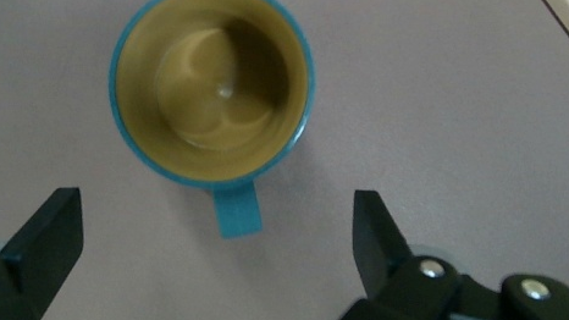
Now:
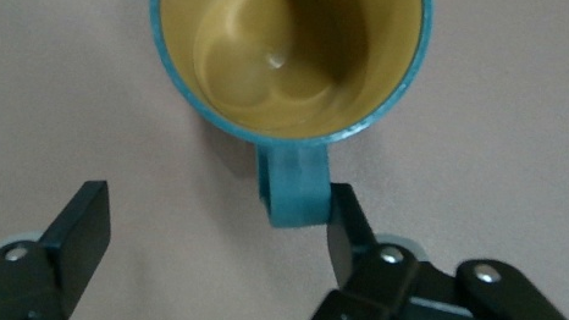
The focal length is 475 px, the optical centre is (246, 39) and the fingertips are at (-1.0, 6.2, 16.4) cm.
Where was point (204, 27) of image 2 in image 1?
[163, 69]
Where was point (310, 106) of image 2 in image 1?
[255, 128]
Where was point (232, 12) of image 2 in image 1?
[187, 54]
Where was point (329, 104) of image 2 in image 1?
[269, 125]
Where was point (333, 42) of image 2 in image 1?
[270, 74]
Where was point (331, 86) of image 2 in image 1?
[271, 109]
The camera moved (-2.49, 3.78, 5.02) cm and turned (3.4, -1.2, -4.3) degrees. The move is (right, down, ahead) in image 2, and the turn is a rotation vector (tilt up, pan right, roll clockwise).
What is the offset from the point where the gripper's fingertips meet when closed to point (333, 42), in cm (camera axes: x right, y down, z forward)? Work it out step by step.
Same point in image 1: (270, 74)
Lens distortion: small
Without the rotation = (270, 74) rotated by (-3.4, 1.2, 4.3) degrees = (276, 105)
Shift in y = 105 - 42 = 63 px
Pixels from centre = 105 - 39 = 66 px
Depth = (focal length * move down - pixels from centre * move ahead) / shift = (475 * 3.78 - 66 * 5.02) / 63 = (1795.5 - 331.32) / 63 = 1464.18 / 63 = 23.2 cm
Right of the camera = (x - centre x) * depth / focal length = (333 - 246) * 23.2 / 475 = 4.2 cm
Down from the camera = (y - centre y) * depth / focal length = (42 - 39) * 23.2 / 475 = 0.1 cm
Offset = (right, down, depth) - fingertips = (4.2, 0.1, 23.2) - (-1.0, 6.2, 16.4) = (5.2, -6.1, 6.8) cm
If I closed now, would that point be between the fingertips? no
